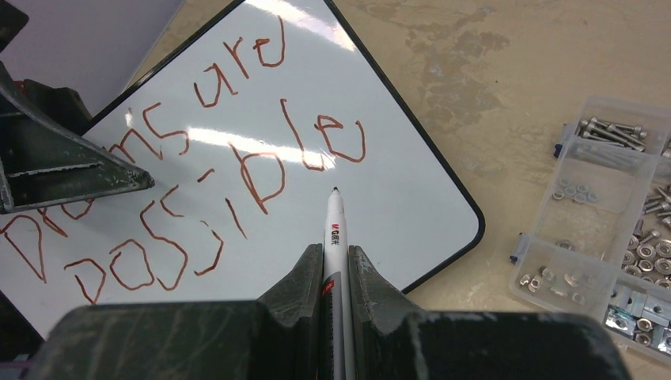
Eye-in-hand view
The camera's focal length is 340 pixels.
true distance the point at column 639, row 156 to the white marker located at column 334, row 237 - 29.6 cm
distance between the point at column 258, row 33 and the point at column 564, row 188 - 31.4 cm
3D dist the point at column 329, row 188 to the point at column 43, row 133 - 20.9 cm
